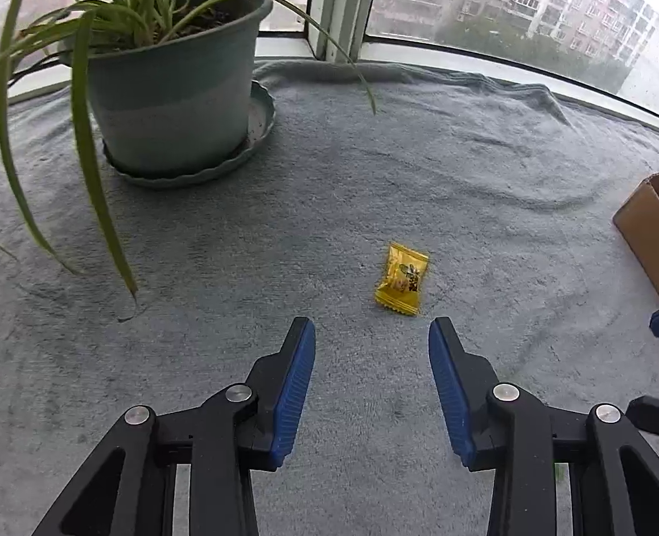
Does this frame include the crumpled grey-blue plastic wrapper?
nope
Find the grey blanket and give the pixel.
494,178
Where in the image do you see a yellow packet, and how far from the camera (in centimeters)?
403,280, 21 cm
